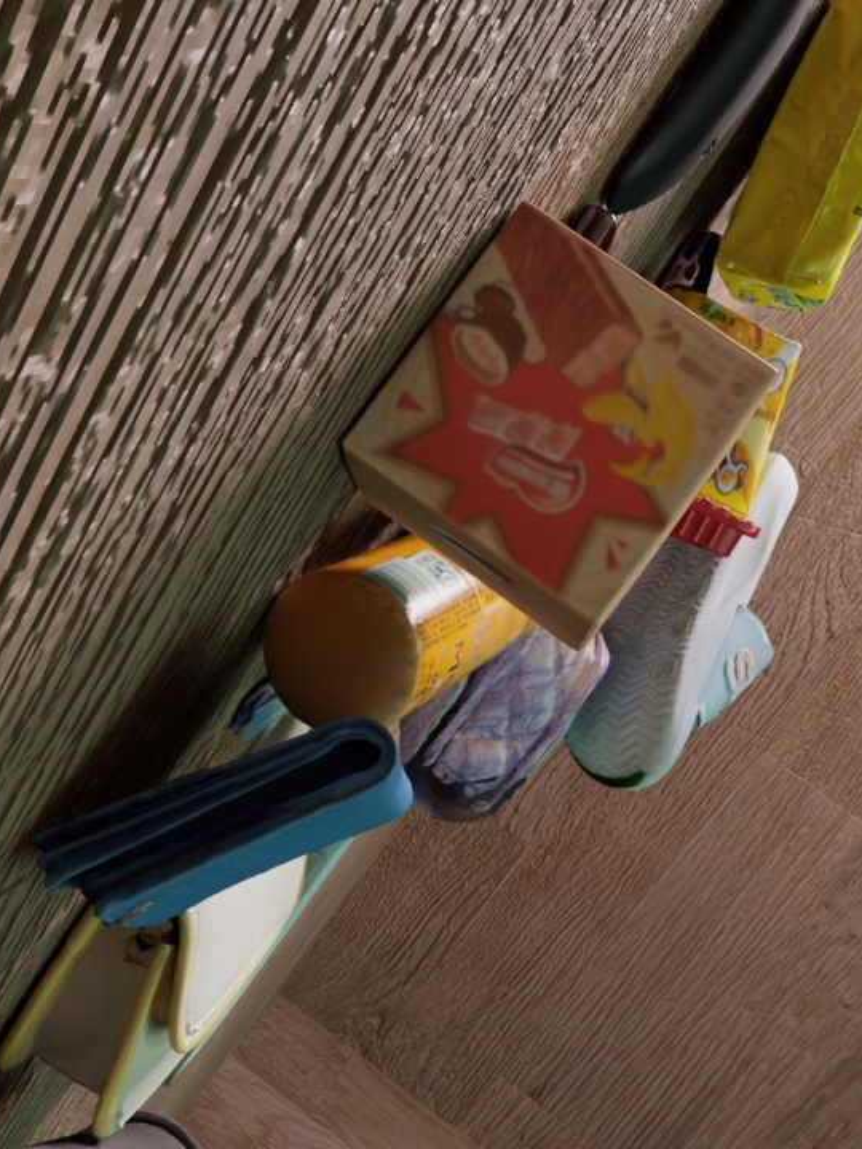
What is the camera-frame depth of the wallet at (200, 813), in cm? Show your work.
Edge pixels: (46, 885), (396, 746)
Actual size parallel to the image plane ≈ 11.9 cm
Apparent size = sqrt((396 - 46)^2 + (885 - 746)^2) = 377 px
Focal length ≈ 1460 px
Depth = focal length * actual size / apparent size = 1460 * 11.9 / 377 = 46.1 cm
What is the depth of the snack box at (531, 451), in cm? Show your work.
Edge pixels: (645, 278), (446, 557)
Actual size parallel to the image plane ≈ 10.7 cm
Apparent size = sqrt((645 - 446)^2 + (557 - 278)^2) = 343 px
Depth = focal length * actual size / apparent size = 1460 * 10.7 / 343 = 45.5 cm
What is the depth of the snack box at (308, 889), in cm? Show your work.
Edge pixels: (336, 843), (165, 1086)
Actual size parallel to the image plane ≈ 16.9 cm
Apparent size = sqrt((336 - 165)^2 + (1086 - 843)^2) = 297 px
Depth = focal length * actual size / apparent size = 1460 * 16.9 / 297 = 83.1 cm
